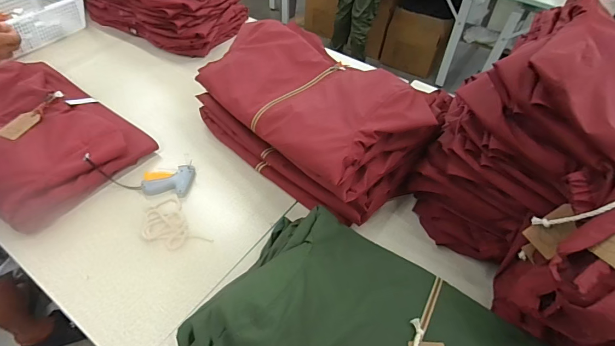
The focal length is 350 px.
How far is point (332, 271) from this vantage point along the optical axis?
0.63 metres

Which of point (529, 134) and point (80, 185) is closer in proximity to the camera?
point (529, 134)

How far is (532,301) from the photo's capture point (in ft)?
1.88

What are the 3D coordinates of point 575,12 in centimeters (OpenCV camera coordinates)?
(50.6, -30.3, 66.2)

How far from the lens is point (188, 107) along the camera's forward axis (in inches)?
42.56

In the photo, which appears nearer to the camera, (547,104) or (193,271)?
(547,104)

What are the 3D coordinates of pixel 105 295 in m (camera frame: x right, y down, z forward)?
(-0.399, 0.241, 0.683)

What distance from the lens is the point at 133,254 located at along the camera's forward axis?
748 millimetres

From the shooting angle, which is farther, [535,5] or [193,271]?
[535,5]

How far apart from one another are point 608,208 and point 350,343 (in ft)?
1.48

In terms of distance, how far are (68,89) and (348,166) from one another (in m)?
0.92

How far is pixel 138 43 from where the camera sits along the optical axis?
1.29 metres

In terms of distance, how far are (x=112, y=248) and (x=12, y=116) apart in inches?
20.13

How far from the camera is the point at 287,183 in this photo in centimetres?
87.6

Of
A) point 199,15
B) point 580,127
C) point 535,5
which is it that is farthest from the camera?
point 535,5

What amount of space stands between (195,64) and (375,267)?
0.96 m

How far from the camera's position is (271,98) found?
82.9cm

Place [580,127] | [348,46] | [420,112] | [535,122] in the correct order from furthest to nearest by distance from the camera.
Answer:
[348,46] → [420,112] → [535,122] → [580,127]

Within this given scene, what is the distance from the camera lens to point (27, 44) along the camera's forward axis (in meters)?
1.18

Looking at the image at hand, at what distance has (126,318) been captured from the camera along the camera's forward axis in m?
0.66

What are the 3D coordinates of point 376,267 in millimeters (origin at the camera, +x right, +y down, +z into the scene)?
(130, 179, 658)

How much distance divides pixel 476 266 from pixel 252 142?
0.61m

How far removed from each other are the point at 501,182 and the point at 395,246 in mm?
263
